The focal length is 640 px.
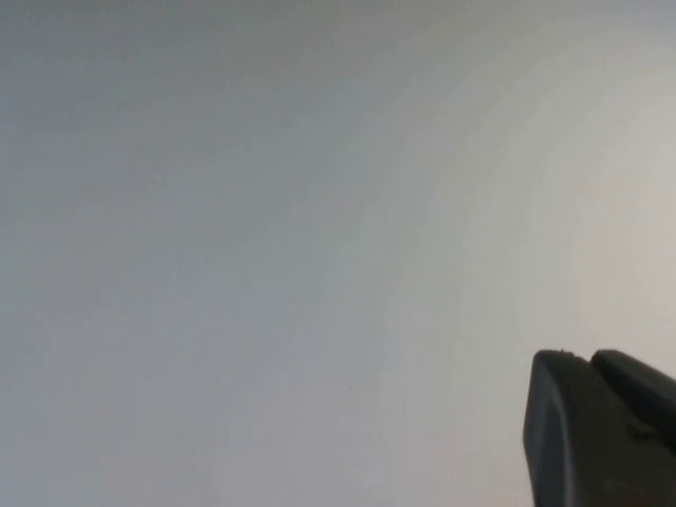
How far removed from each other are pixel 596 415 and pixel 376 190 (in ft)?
1.830

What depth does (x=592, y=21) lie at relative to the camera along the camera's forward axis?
0.714 meters

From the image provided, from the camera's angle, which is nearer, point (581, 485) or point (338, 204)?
point (581, 485)

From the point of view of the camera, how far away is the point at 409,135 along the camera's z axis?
0.658m

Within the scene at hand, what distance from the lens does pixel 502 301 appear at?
2.106ft

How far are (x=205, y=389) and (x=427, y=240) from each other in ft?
0.841

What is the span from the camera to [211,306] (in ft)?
1.956

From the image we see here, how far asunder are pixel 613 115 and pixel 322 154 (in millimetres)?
320

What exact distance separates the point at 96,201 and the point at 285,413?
263 millimetres

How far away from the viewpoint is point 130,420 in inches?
22.38

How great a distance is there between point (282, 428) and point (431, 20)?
444 mm

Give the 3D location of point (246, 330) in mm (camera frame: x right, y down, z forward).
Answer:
(-87, 65, 597)

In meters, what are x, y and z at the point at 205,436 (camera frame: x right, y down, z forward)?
(-0.120, 0.158, 0.575)

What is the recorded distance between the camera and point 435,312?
630 millimetres

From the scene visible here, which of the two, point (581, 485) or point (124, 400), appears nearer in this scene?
point (581, 485)

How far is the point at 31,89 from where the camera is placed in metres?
0.609

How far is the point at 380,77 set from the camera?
66.3cm

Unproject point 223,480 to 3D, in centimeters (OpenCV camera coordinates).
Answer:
(-10.3, 19.5, 57.0)

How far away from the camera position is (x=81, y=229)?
592 mm

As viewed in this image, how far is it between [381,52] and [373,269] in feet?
0.752

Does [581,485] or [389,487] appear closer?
[581,485]
